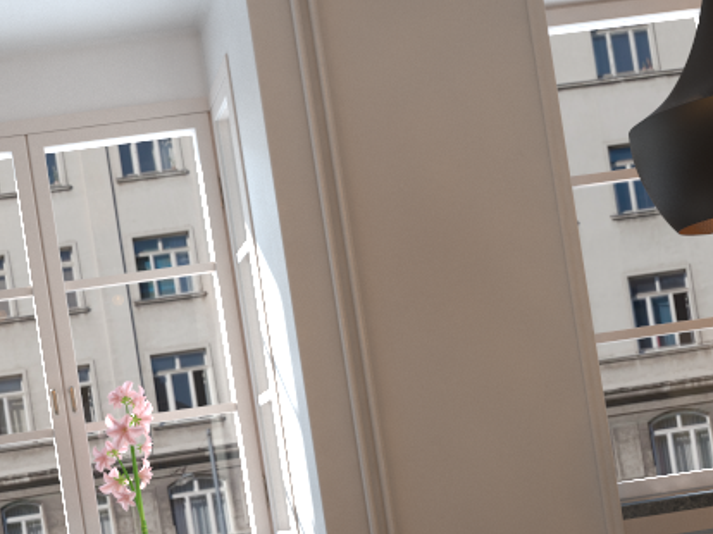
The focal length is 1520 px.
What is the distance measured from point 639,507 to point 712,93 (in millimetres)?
2020

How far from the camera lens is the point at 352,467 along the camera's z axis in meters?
4.75

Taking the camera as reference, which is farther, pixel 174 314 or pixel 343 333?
pixel 174 314

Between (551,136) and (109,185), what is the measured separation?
5572cm

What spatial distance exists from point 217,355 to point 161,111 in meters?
53.1

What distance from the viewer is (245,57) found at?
507 cm

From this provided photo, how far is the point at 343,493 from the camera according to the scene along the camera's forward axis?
473 cm

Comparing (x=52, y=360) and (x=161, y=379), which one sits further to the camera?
(x=161, y=379)

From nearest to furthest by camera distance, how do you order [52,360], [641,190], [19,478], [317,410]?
[317,410] → [52,360] → [641,190] → [19,478]

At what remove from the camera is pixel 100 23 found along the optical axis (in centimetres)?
562

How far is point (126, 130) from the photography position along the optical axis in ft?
18.9

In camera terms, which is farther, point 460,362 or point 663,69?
point 663,69

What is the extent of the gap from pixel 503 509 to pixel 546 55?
144 centimetres

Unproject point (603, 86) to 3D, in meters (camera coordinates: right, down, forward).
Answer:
(8.05, -5.79, 53.81)

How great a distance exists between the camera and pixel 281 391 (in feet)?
16.9

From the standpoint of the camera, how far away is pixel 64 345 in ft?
18.3

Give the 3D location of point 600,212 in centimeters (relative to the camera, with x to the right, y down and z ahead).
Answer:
(798, -166, 5310)

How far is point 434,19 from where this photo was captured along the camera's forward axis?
5.07 m

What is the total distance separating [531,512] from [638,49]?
50380 millimetres

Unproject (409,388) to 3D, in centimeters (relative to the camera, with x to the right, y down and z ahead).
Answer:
(16, 38, 483)

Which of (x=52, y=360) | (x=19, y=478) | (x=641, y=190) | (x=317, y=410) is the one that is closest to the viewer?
(x=317, y=410)

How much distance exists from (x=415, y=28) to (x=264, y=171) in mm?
645

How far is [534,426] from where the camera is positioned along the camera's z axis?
490cm
